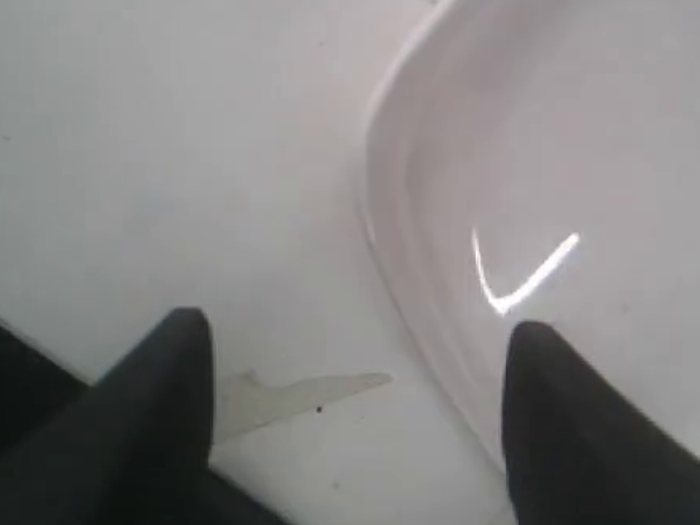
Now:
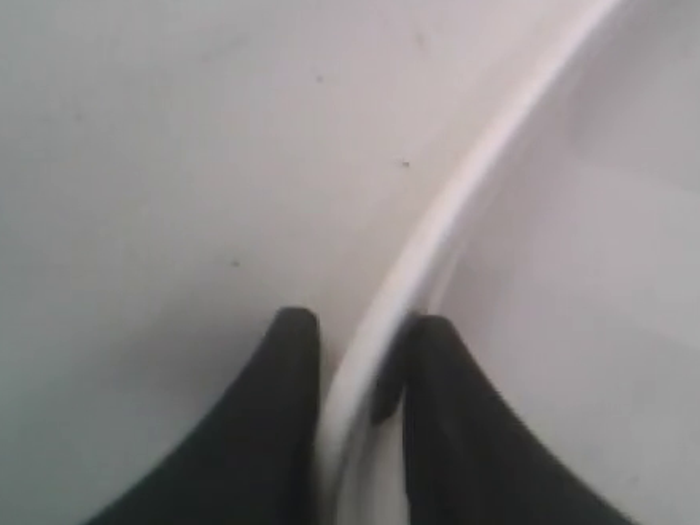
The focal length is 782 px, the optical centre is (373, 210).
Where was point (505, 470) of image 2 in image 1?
on the gripper
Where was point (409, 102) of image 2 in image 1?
out of view
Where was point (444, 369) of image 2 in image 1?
on the gripper
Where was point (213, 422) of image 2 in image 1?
on the gripper
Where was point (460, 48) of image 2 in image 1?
out of view
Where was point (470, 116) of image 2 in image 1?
out of view
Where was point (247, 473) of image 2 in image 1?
on the gripper
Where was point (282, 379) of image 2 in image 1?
on the gripper
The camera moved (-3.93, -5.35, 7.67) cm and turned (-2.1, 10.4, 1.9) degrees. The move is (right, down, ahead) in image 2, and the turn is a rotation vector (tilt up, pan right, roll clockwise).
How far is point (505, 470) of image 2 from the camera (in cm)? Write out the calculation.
Match in image 1: it moves with the camera, so can't triangulate
Depth by eye ≈ 8.7 cm
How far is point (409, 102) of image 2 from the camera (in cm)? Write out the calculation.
Match in image 1: out of view, so can't triangulate
Depth by eye ≈ 13.8 cm
